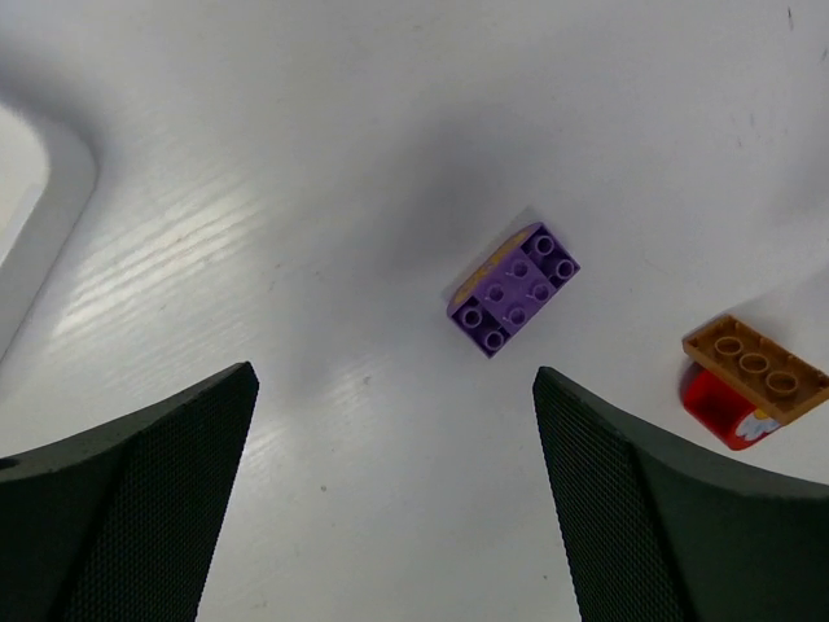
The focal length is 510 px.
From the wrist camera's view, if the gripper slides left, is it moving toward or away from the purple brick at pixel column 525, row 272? away from
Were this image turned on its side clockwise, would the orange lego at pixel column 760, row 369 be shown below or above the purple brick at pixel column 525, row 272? below
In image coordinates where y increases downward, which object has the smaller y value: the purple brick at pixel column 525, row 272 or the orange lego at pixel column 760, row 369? the purple brick
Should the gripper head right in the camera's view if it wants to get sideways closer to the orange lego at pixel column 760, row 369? yes
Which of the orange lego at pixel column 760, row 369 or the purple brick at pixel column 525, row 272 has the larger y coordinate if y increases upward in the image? the purple brick
